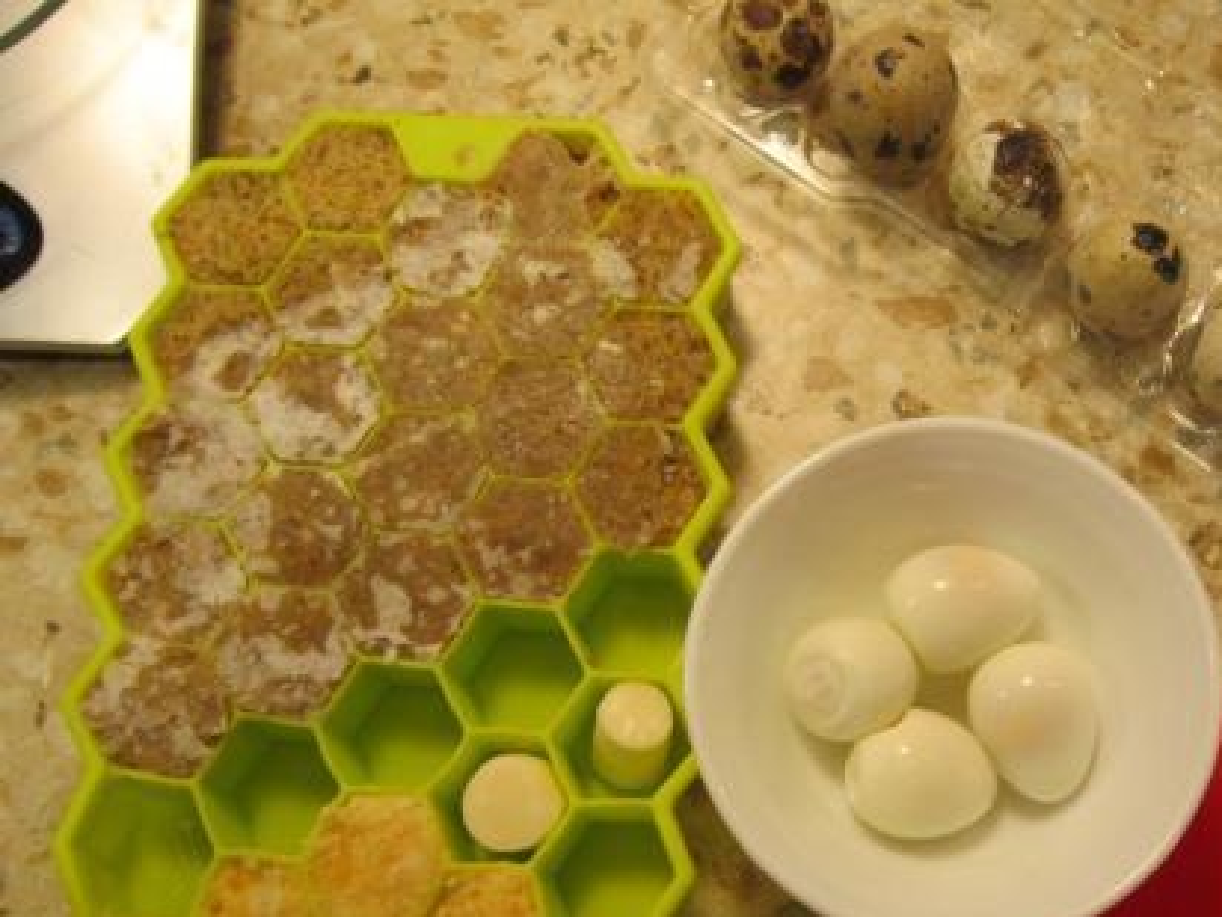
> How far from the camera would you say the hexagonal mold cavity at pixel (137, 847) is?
Around 378mm.
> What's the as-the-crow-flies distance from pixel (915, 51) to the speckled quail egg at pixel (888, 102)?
approx 12mm
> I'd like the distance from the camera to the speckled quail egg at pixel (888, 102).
Roughly 394mm from the viewpoint.
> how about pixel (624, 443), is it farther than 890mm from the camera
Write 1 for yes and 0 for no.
0
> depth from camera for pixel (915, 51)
I'd say 395mm.
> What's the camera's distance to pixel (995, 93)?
About 428mm from the camera.
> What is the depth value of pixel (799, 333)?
Pixel (799, 333) sits about 414mm away.
